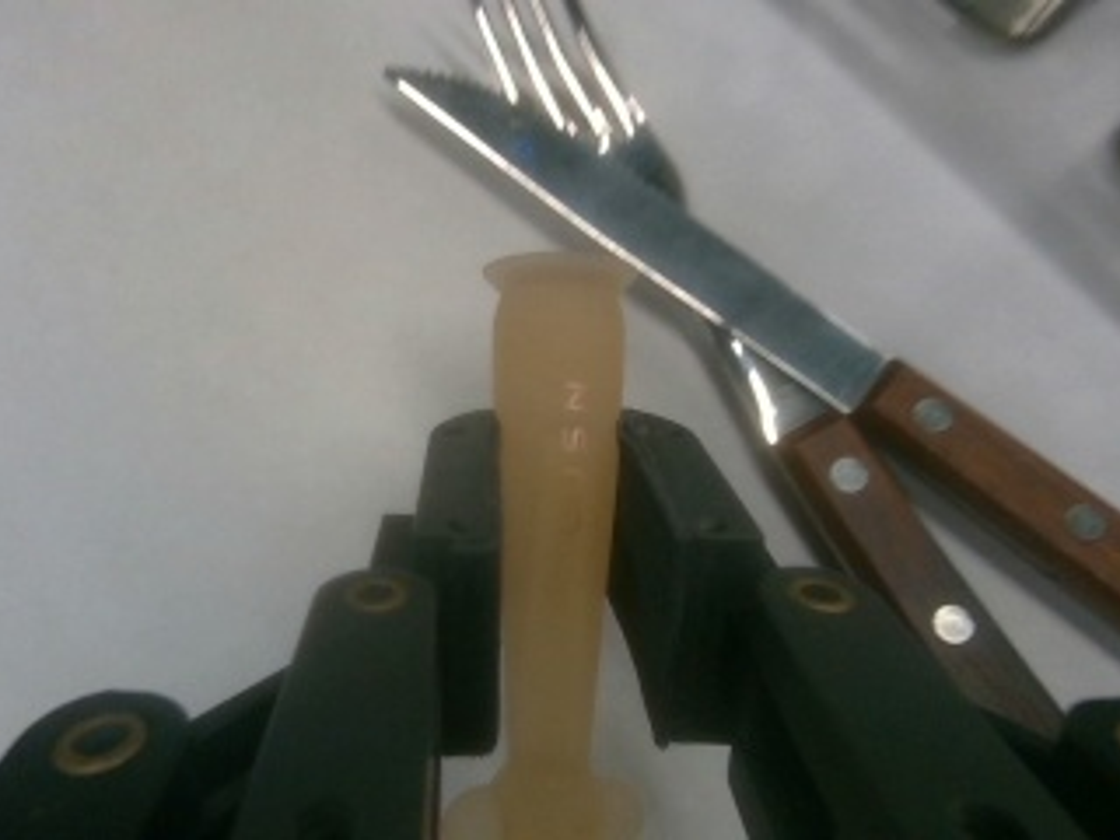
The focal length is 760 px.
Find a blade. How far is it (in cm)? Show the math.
Location: (635, 222)
Endpoints: (426, 74), (869, 388)
Size in pixels = sqrt((869 - 426)^2 + (388 - 74)^2) = 543 px
Physical size: about 10.1 cm
Depth = focal length * physical size / size in pixels = 760 * 10.1 / 543 = 14.1 cm
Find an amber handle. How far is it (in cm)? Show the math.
Location: (1093, 551)
Endpoints: (1041, 563), (1094, 493)
Size in pixels = sqrt((1094 - 1041)^2 + (563 - 493)^2) = 88 px
Physical size: about 1.3 cm
Depth = focal length * physical size / size in pixels = 760 * 1.3 / 88 = 11.2 cm
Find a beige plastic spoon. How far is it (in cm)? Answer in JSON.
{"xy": [558, 316], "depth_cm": 8.4}
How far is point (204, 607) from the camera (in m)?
0.130
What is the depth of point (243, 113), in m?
0.156
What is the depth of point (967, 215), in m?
0.144
